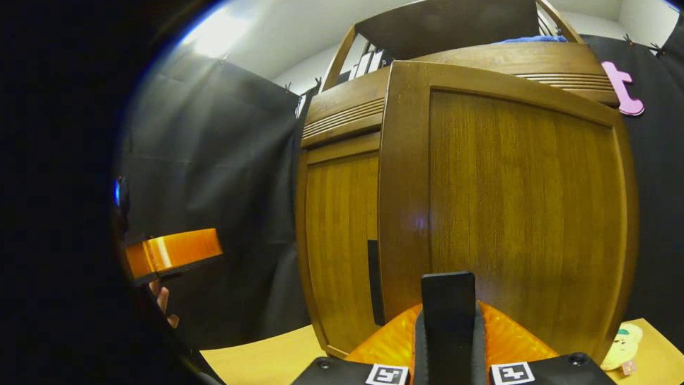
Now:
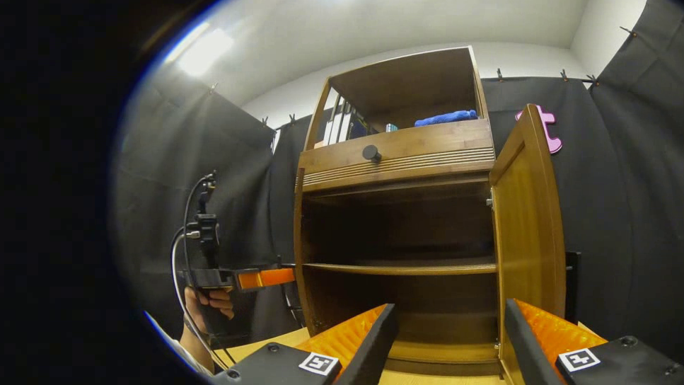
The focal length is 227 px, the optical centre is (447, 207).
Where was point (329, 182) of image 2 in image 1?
[345, 125]
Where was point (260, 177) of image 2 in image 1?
[281, 145]
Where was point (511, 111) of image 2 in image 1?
hidden
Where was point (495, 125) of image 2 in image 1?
hidden
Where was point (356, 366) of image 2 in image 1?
on the gripper
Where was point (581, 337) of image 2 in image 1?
on the gripper
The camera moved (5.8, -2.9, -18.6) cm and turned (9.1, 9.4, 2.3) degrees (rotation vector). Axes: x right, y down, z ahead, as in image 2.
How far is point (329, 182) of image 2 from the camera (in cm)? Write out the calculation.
In image 1: (345, 125)
Lens distortion: too large to triangulate
Estimated depth ≈ 54.0 cm
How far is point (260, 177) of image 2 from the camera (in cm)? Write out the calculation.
In image 1: (281, 145)
Lens distortion: too large to triangulate
Estimated depth ≈ 100.1 cm
